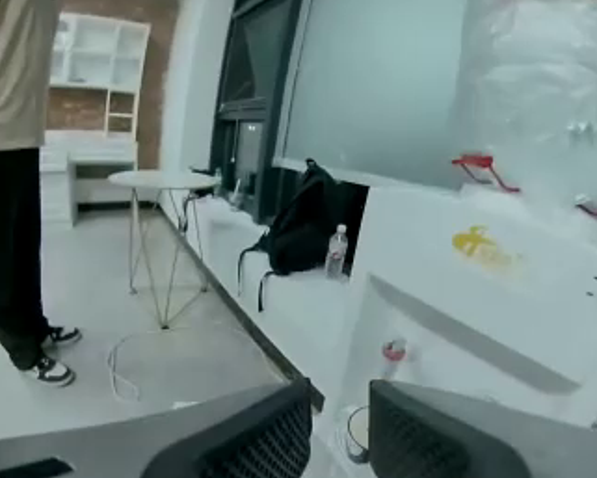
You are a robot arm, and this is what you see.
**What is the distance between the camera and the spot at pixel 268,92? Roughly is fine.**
167 cm, roughly.

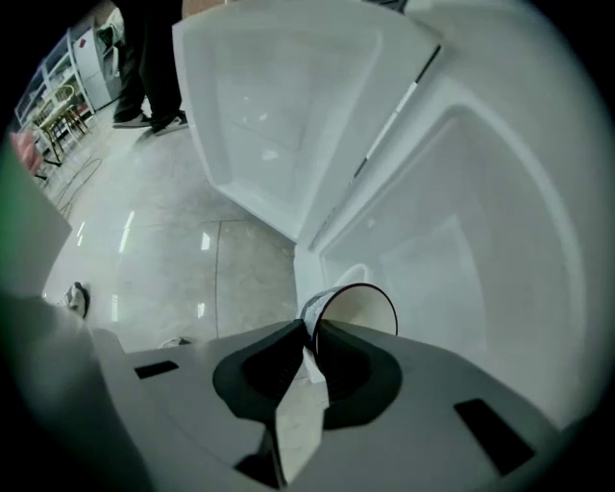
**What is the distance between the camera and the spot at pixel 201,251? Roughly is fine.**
30 cm, roughly.

